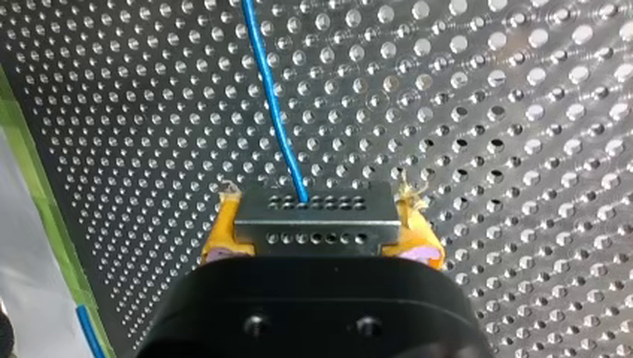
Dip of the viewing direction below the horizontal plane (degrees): 54
